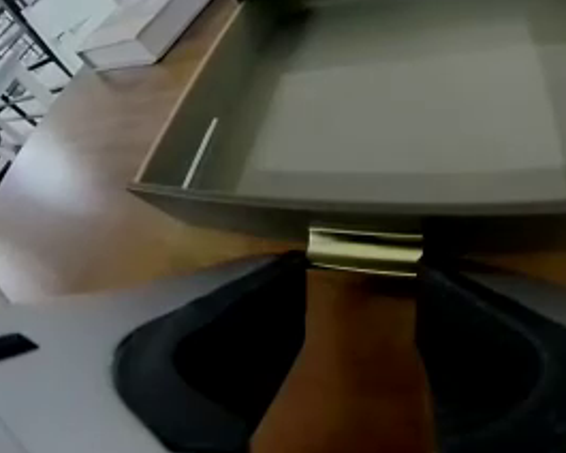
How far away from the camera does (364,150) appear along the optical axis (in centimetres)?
13.2

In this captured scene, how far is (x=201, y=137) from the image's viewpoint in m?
0.16

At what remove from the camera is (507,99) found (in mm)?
106

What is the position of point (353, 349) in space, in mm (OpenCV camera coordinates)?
(26, 50, 134)

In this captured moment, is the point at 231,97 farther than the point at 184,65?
No

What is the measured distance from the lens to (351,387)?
12.9 centimetres

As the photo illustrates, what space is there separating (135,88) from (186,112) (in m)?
0.21

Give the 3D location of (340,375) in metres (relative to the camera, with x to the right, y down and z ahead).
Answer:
(0.021, 0.060, 0.133)

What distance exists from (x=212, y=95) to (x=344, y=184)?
0.09 m

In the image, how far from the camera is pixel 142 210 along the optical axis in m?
0.23

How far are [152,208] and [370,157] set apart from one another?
157 mm

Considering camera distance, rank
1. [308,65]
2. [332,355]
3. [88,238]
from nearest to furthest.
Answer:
[332,355]
[308,65]
[88,238]

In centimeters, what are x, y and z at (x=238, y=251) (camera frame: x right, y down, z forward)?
(-2.3, 1.3, 17.4)

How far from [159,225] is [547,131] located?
0.721 ft

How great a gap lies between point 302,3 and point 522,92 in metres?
0.19

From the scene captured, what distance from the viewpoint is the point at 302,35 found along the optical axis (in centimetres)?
20.4

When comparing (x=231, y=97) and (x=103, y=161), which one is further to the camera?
(x=103, y=161)

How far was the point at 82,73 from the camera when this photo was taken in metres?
0.44

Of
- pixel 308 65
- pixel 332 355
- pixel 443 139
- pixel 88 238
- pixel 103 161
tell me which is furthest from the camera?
pixel 103 161

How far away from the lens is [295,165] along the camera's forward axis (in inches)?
5.74

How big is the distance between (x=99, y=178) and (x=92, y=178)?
12mm

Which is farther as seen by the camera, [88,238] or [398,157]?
[88,238]

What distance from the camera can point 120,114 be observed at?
30.7 cm
